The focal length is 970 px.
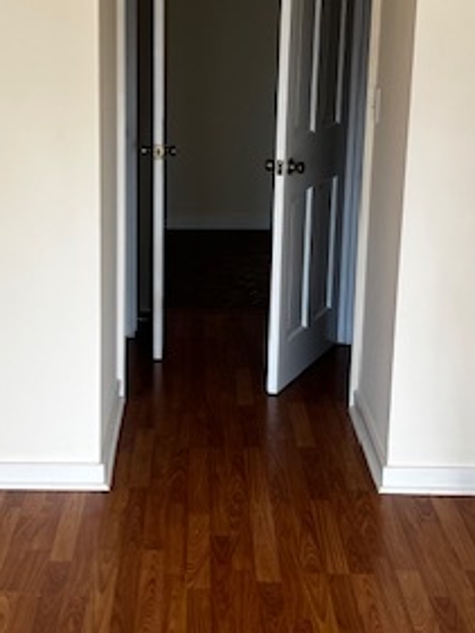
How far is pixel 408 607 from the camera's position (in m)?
2.62

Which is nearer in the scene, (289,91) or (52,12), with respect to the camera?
(52,12)

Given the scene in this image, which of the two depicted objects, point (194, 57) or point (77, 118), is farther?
point (194, 57)

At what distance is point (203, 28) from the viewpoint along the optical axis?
20.0ft

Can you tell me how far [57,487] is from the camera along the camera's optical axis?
3.10m

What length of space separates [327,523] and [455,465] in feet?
1.58

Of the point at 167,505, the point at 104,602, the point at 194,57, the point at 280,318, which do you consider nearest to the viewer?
the point at 104,602

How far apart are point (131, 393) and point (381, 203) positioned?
4.22ft

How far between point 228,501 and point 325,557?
41 centimetres

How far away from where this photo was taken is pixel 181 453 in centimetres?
340

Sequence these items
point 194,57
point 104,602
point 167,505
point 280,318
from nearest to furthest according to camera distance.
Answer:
point 104,602 < point 167,505 < point 280,318 < point 194,57

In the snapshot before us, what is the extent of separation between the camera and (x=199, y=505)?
3.07m

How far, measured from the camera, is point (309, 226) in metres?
3.91

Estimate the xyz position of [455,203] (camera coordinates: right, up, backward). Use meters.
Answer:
(0.65, 0.34, -2.94)

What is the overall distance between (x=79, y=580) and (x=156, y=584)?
0.21 m

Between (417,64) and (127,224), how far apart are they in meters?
1.76

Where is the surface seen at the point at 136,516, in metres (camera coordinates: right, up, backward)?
(-0.31, -0.60, -2.98)

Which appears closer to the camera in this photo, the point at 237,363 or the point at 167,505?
the point at 167,505

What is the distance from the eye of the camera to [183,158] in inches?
252

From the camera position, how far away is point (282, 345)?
3.88m

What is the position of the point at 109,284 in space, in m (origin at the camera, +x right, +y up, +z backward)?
(-0.43, 0.11, -3.22)

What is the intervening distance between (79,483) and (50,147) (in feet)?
3.50

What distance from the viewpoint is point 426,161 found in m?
2.90
